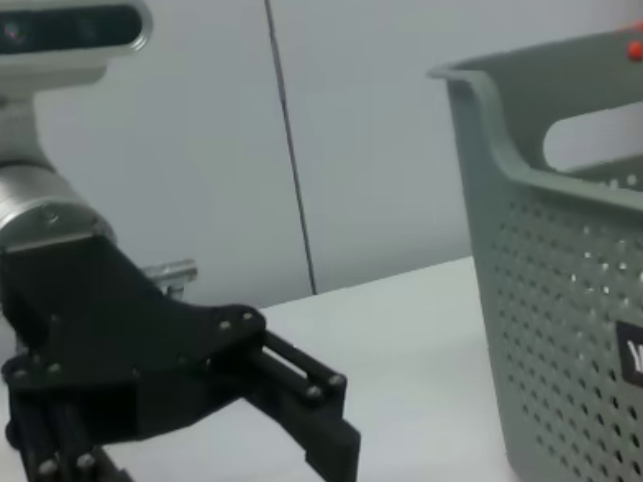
The image puts the point at x=163, y=125 at a depth of 767 mm.
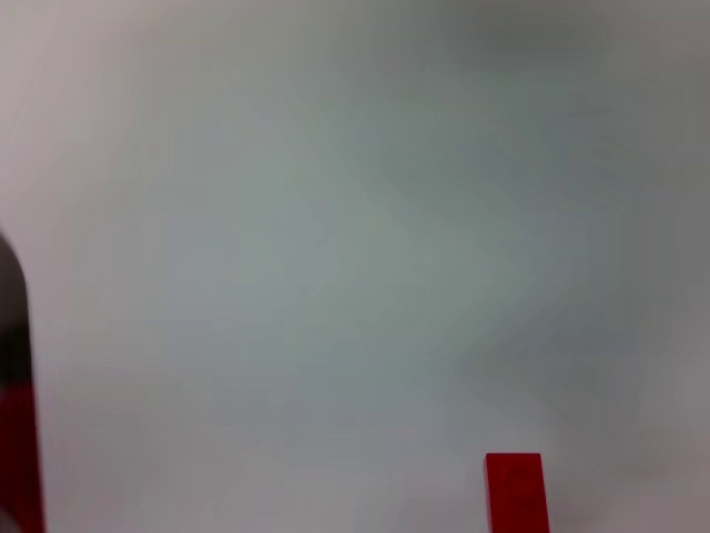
The image puts the point at x=164, y=474 at a depth of 238 mm.
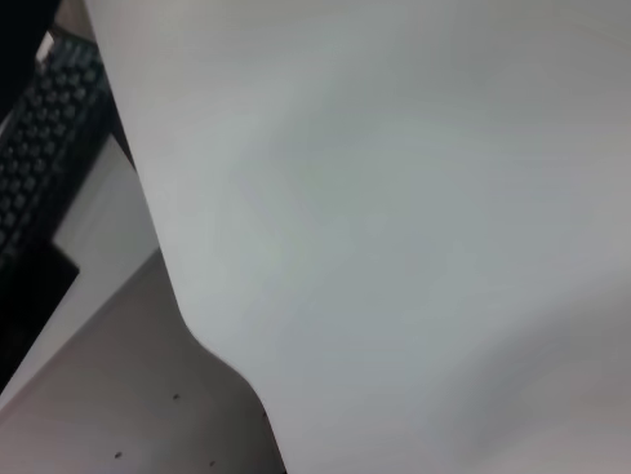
The image puts the point at x=565, y=379 at a depth of 243 mm.
